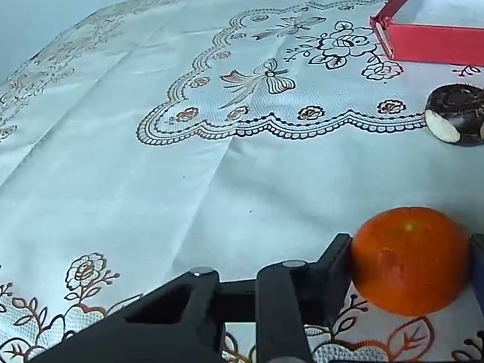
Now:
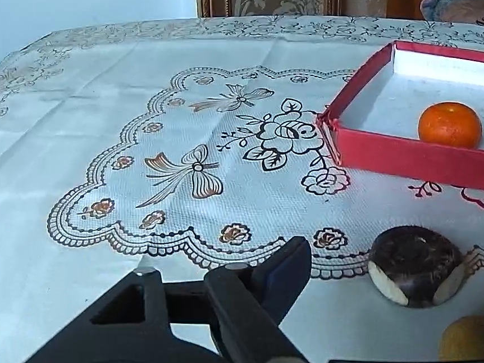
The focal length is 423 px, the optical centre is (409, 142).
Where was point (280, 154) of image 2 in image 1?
[340, 58]
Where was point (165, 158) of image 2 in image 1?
[238, 73]
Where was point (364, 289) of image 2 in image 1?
[423, 137]
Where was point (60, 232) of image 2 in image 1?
[150, 137]
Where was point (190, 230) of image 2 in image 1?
[271, 115]
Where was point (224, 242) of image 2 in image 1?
[301, 119]
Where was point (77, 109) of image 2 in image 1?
[146, 54]
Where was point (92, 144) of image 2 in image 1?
[167, 75]
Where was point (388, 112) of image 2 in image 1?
[428, 22]
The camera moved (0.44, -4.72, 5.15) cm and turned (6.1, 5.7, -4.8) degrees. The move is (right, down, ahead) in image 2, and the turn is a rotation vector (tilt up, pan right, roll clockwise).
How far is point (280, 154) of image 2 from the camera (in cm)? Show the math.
In image 1: (340, 58)
Lens distortion: too large to triangulate
Estimated depth ~ 28.4 cm
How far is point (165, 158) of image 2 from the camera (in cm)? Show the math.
In image 1: (238, 73)
Lens distortion: too large to triangulate
Estimated depth ~ 26.6 cm
